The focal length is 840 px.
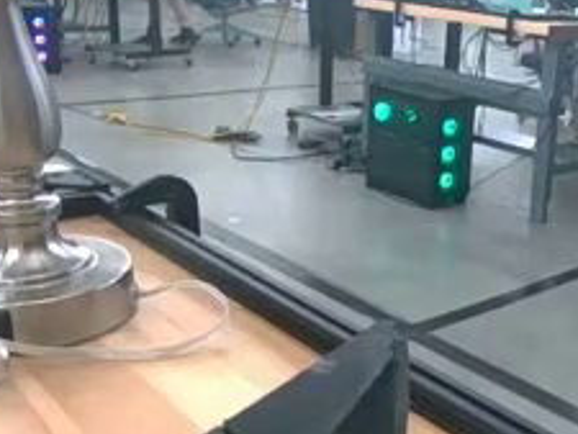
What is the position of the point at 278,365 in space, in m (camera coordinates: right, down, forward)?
(-0.004, 0.092, 0.529)

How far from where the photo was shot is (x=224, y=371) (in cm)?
52.5

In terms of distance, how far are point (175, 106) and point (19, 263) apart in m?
4.515

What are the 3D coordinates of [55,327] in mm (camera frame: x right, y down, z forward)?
(-139, 69, 563)

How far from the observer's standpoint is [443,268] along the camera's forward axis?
3.081 m

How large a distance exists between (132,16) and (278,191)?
7.535 feet

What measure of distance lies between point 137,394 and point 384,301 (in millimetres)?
2334

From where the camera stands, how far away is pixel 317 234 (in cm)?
346.2

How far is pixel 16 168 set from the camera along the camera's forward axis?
579 mm

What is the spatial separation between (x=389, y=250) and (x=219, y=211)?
2.786 ft

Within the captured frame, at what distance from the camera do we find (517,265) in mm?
3087

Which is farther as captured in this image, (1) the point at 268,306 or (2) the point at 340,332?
(1) the point at 268,306

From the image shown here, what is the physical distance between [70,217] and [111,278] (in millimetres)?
241

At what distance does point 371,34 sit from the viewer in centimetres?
444.3

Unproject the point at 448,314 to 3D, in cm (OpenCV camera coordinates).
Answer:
(51.8, 31.9, 267.7)

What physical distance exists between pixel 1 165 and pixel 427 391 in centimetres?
30.4

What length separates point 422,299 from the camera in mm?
2802

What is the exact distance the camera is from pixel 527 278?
2.941 meters

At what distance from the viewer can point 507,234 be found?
3.417 m
